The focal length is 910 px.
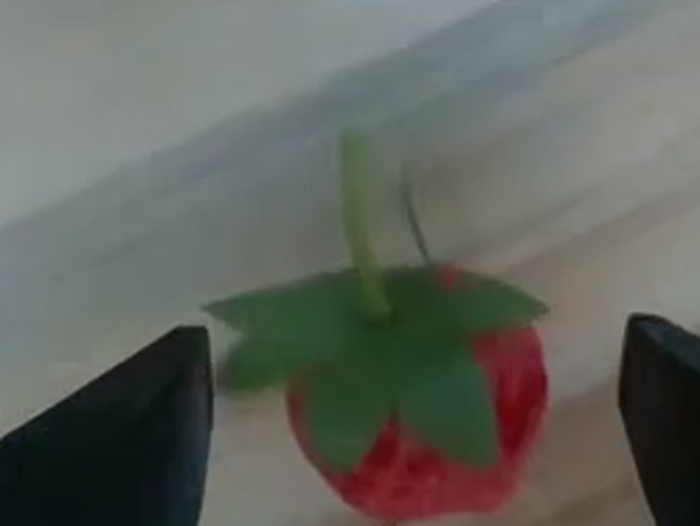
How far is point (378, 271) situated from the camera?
0.129 m

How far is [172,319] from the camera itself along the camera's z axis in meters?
0.131

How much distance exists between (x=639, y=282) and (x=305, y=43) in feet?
0.187

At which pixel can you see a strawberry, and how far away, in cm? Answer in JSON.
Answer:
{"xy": [409, 406], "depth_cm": 11.3}

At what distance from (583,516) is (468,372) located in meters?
0.032

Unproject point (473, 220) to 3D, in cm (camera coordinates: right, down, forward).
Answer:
(1.7, -0.6, 12.7)

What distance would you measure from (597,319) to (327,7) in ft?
0.188

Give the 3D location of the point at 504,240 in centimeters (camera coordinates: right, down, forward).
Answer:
(2.1, -0.3, 12.8)

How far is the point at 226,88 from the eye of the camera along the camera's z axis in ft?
0.412

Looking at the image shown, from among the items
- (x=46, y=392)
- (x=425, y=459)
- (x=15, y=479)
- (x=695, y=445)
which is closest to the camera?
(x=15, y=479)

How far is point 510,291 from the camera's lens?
0.421 feet

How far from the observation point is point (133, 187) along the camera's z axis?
0.128 meters

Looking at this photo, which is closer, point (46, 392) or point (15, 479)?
point (15, 479)

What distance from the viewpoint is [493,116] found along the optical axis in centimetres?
12.5

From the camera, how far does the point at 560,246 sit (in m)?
0.127

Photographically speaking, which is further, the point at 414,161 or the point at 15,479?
the point at 414,161

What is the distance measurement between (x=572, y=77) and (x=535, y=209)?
0.019 meters

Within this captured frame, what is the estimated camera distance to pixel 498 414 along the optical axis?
119 mm
